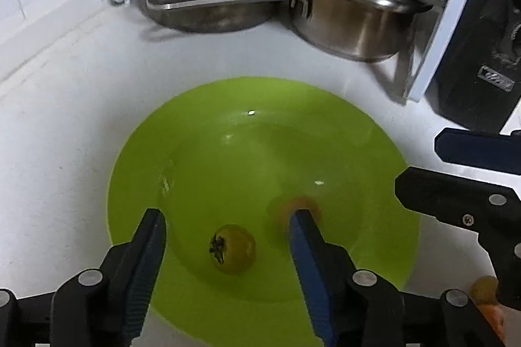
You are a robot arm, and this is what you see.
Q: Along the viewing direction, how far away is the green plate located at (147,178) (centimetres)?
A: About 21.9 cm.
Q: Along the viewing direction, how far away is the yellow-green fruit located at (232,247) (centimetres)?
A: About 17.3 cm.
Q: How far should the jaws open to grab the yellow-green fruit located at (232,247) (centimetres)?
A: Probably around 2.7 cm.
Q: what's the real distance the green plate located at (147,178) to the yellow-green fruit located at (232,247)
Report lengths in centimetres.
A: Approximately 8.1 cm.
